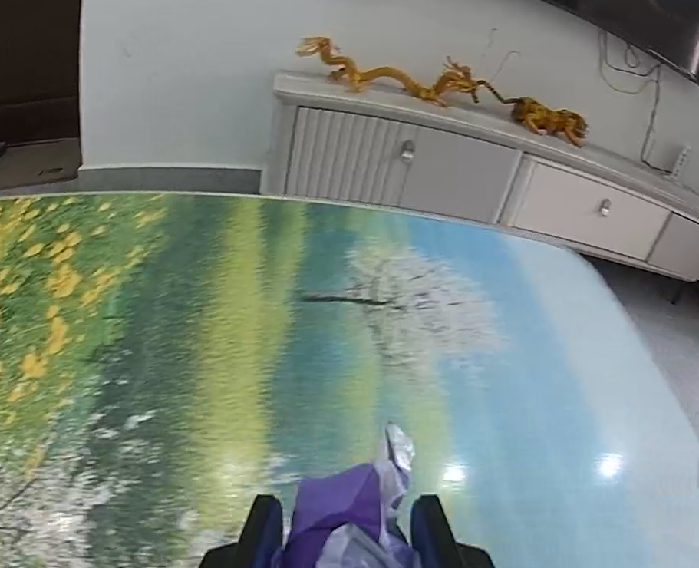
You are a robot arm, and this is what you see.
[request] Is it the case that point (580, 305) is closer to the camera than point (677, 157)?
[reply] Yes
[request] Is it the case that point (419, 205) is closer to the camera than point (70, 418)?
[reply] No
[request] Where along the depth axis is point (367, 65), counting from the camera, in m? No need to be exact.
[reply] About 1.3 m.
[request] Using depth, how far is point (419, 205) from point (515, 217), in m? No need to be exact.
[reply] roughly 0.3 m
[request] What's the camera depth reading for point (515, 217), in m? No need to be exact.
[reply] Around 1.3 m.
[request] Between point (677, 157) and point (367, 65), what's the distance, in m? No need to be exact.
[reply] Roughly 1.2 m in a straight line.
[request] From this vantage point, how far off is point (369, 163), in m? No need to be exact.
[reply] Around 1.1 m.
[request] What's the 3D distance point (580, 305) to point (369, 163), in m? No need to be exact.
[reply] Estimated: 0.9 m.
